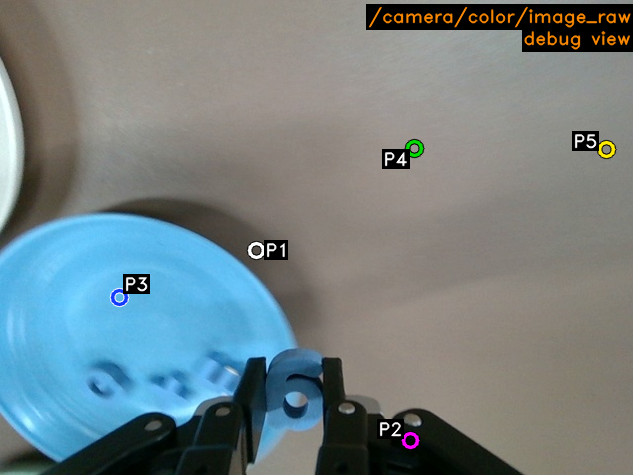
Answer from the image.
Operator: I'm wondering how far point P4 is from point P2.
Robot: 16.0 centimeters
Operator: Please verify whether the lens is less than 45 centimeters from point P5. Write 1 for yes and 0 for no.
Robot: 1
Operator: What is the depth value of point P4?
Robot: 21.8 centimeters
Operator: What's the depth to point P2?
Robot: 10.1 centimeters
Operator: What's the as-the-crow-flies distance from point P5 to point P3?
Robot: 30.9 centimeters
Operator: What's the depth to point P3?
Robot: 24.7 centimeters
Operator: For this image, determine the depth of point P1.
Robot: 24.0 centimeters
